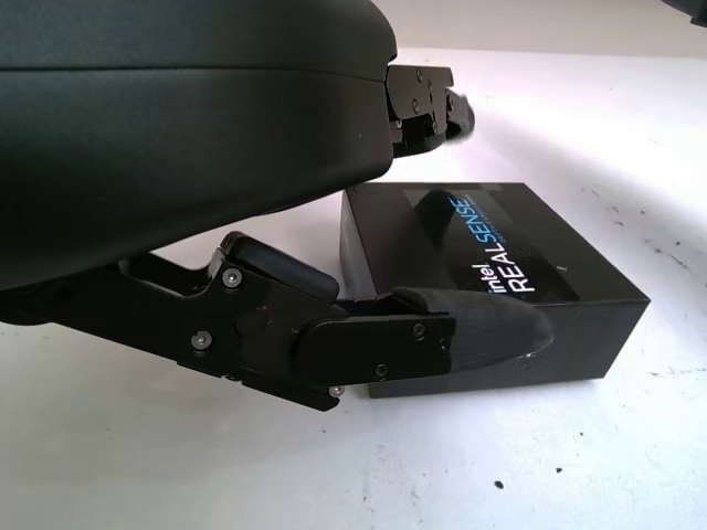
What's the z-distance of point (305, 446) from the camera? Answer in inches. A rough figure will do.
6 inches

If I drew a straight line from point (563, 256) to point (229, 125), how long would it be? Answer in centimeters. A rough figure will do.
15 centimeters

